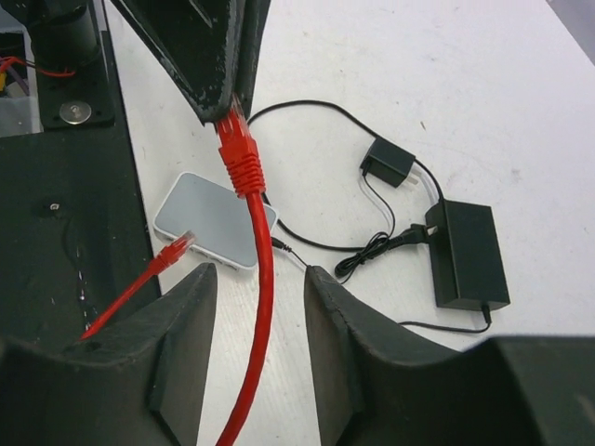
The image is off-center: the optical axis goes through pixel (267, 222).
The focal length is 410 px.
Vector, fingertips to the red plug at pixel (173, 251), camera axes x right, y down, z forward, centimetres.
(-8.1, 0.8, 21.1)
